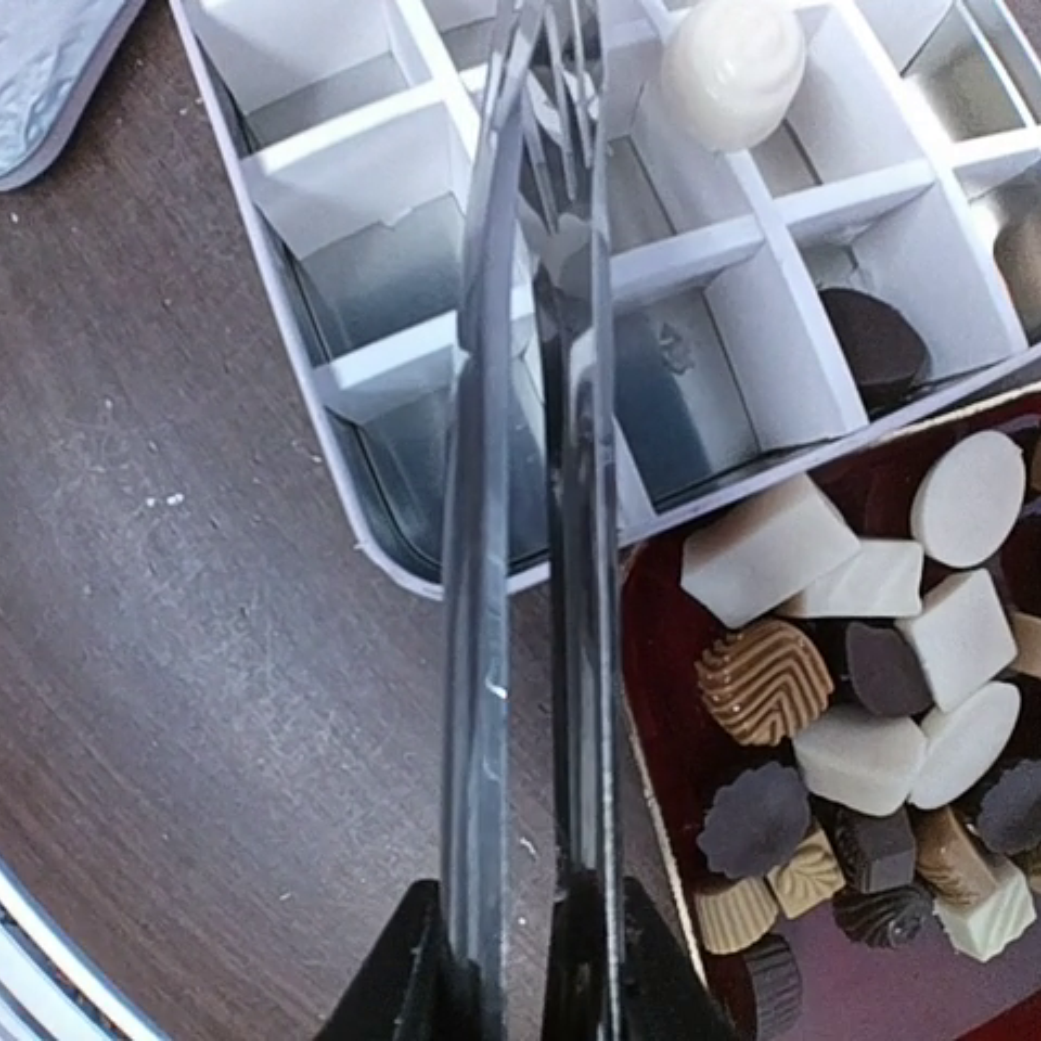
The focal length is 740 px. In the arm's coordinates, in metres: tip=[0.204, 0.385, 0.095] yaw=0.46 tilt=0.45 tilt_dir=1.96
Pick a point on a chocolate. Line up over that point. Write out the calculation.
Chocolate: at (894, 695)
Where the gripper would land: (513, 749)
Offset right in the image ≈ 0.094 m
Offset up in the image ≈ 0.012 m
Image right, in the arm's axes = (cos(yaw), sin(yaw)) = (cos(0.46), sin(0.46)) = (0.896, 0.444)
Image up, in the arm's axes = (-sin(yaw), cos(yaw)) = (-0.444, 0.896)
Move = offset right · image right + offset up · image up = 0.094 · (0.896, 0.444) + 0.012 · (-0.444, 0.896) = (0.079, 0.052) m
Target = tip + move = (0.204, 0.385) + (0.079, 0.052) = (0.283, 0.437) m
Distance to move = √(0.079² + 0.052²) = 0.095 m
Lined up before moving (within 0.02 m)? 0.095 ≥ 0.02, so no
